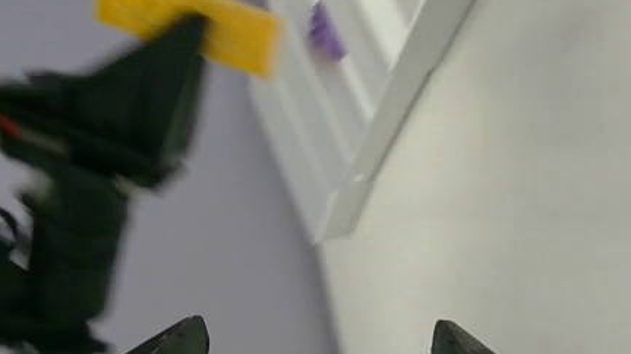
How far sideways must you move the gripper to be aligned with the tray seen at (423, 44)? Around 6.7 centimetres right.
Need the left-right offset of the held yellow lego seen at (236, 34) wrt the fingertips. 4.9 centimetres left, approximately.
Looking down the gripper's axis, how far ahead of the tips is the tray seen at (423, 44)? The tray seen at (423, 44): 31.9 centimetres.
